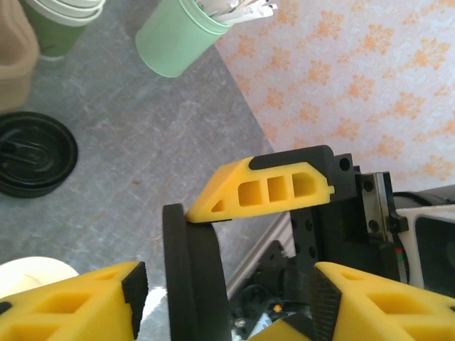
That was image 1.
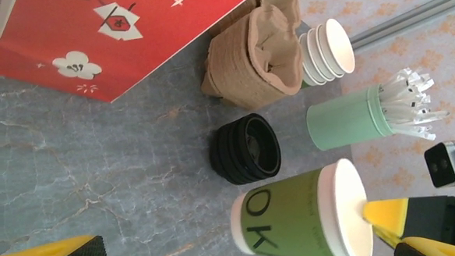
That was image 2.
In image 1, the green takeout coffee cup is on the left.
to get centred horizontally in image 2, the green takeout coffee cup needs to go left.
